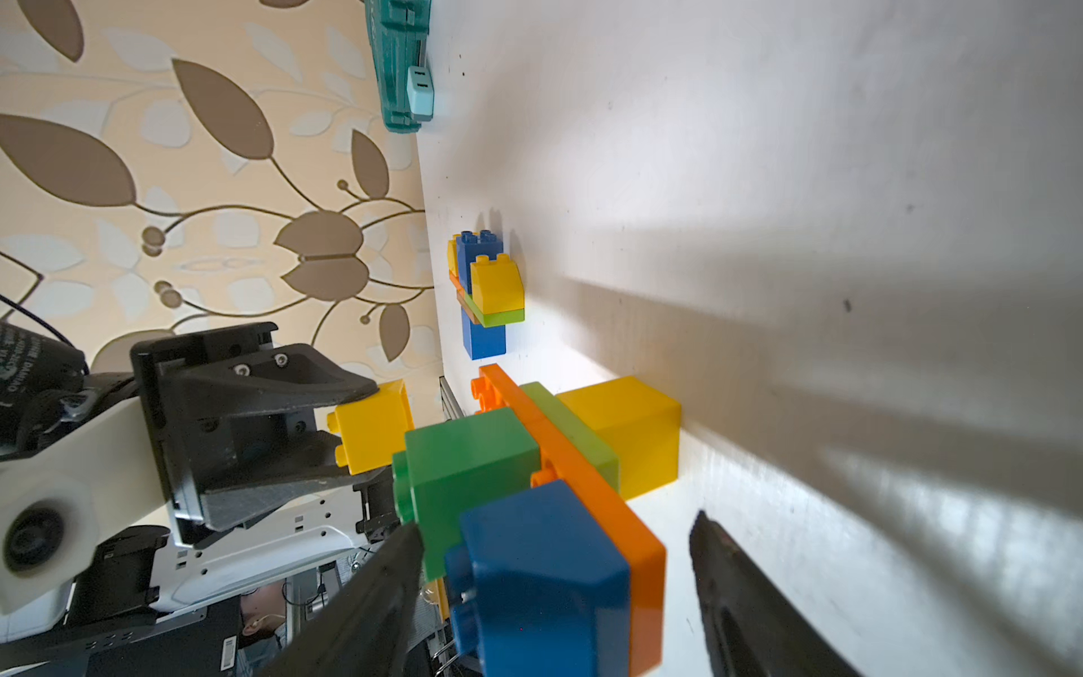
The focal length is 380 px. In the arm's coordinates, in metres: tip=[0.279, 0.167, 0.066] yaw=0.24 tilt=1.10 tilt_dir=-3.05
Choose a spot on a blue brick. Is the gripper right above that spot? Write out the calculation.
Blue brick: pixel (540, 569)
Spot straight below the gripper: (720, 474)
Error right in the picture ≈ 0.014 m (measured parallel to the ground, though from here the point appears left of the landing spot)
Error up in the picture ≈ 0.013 m (measured parallel to the ground, though from here the point appears below the landing spot)
Picture right, in the arm's axes = (cos(yaw), sin(yaw)) = (cos(0.24), sin(0.24)) = (0.971, 0.238)
Picture up, in the arm's axes = (-sin(yaw), cos(yaw)) = (-0.238, 0.971)
Move = error right × picture right + error up × picture up = 0.014 × (0.971, 0.238) + 0.013 × (-0.238, 0.971) = (0.011, 0.016) m
Target = tip + move = (0.279, 0.167) + (0.011, 0.016) = (0.290, 0.183) m
Distance to move = √(0.011² + 0.016²) = 0.019 m
Lined up (within 0.02 m)? 0.019 < 0.02, so yes
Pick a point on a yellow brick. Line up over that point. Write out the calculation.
Yellow brick: pixel (633, 434)
Spot straight below the gripper: (720, 474)
Error right in the picture ≈ -0.021 m
Error up in the picture ≈ 0.007 m
Picture right, in the arm's axes = (cos(yaw), sin(yaw)) = (cos(0.24), sin(0.24)) = (0.971, 0.238)
Picture up, in the arm's axes = (-sin(yaw), cos(yaw)) = (-0.238, 0.971)
Move = error right × picture right + error up × picture up = -0.021 × (0.971, 0.238) + 0.007 × (-0.238, 0.971) = (-0.022, 0.002) m
Target = tip + move = (0.279, 0.167) + (-0.022, 0.002) = (0.257, 0.169) m
Distance to move = √((-0.022)² + 0.002²) = 0.022 m
Lined up already (within 0.02 m)? 0.022 ≥ 0.02, so no
